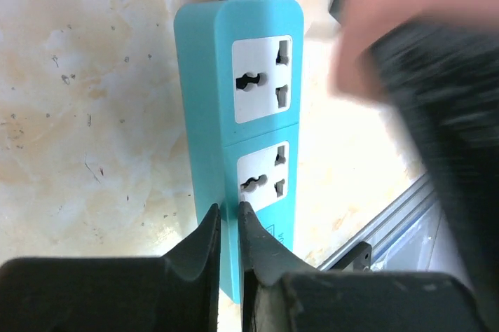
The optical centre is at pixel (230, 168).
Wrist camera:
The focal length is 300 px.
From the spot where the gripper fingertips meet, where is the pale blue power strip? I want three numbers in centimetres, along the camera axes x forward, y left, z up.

(-3.7, 0.6, 7.3)

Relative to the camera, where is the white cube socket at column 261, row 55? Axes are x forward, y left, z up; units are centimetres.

(12.8, -1.3, 4.8)

